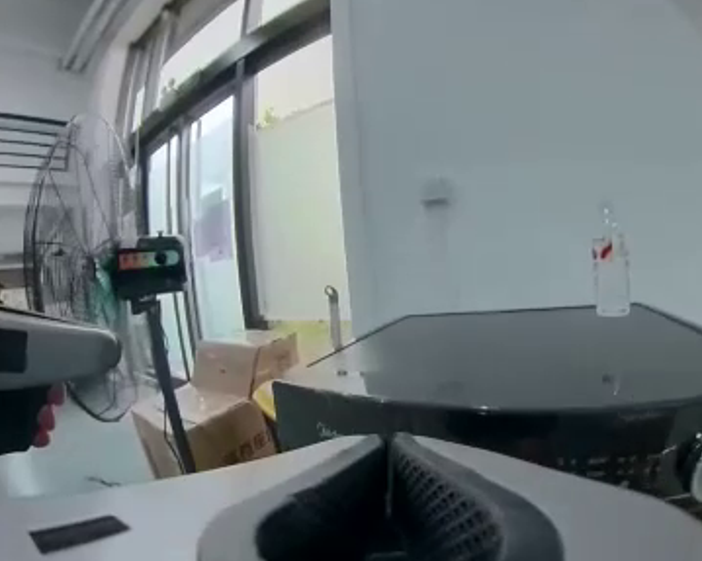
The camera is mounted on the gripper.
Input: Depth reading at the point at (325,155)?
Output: approximately 5.5 ft
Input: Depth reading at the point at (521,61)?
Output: approximately 2.7 ft
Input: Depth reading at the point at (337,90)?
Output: approximately 4.0 ft
